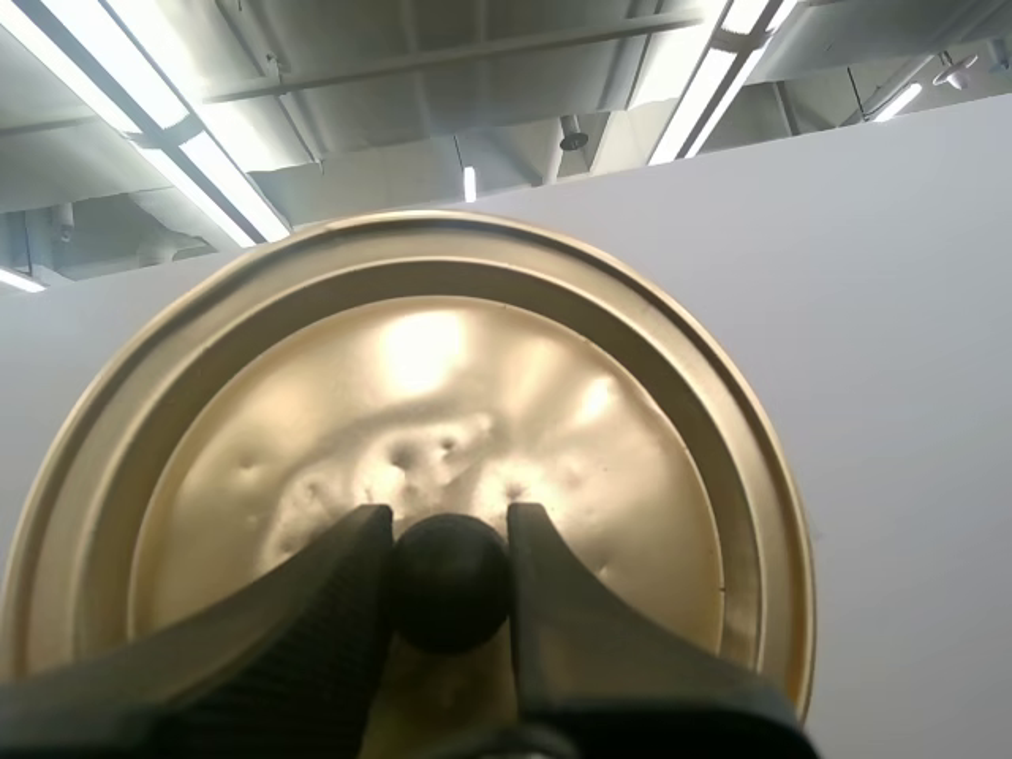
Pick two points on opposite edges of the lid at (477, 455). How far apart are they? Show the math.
True size ~ 15.8 cm
Edges: (58, 436), (787, 469)
Size in pixels = sqrt((787 - 58)**2 + (469 - 436)**2) = 730 px
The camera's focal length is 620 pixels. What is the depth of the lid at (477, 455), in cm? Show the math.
Distance = focal length * true size / size in pixels = 620 * 15.8 / 730 = 13.4 cm
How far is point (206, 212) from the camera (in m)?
2.60
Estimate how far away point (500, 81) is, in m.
2.11
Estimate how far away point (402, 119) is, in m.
2.33
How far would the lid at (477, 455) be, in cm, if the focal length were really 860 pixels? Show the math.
Distance = focal length * true size / size in pixels = 860 * 15.8 / 730 = 18.6 cm
